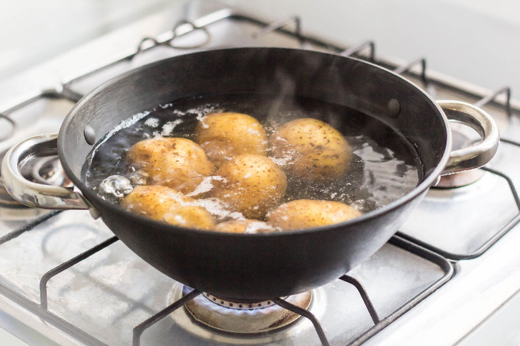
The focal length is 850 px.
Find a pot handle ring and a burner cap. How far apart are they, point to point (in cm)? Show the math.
Pot handle ring: at (478, 125), depth ≈ 67.9 cm
Burner cap: at (244, 312), depth ≈ 68.2 cm
Offset across the image ≈ 23.9 cm
Depth offset = 68.2 - 67.9 = 0.3 cm
Straight-line distance = √(offset across the image² + depth offset²) = √(23.9² + 0.3²) = 23.9 cm
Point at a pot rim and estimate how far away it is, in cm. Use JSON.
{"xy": [292, 232], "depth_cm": 54.1}
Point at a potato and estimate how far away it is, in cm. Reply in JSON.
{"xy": [168, 207], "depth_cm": 64.4}
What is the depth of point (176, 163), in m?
0.697
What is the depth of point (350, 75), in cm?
76.3
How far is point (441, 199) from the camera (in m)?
0.813
